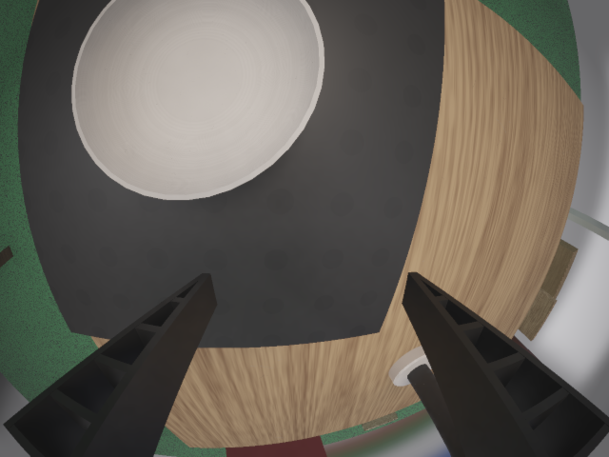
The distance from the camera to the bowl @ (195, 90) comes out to 13.5 centimeters.
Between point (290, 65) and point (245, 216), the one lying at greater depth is point (245, 216).
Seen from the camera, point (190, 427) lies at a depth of 30.6 centimeters.
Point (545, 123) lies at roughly 22.9 centimeters from the camera.
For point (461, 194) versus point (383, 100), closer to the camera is point (383, 100).
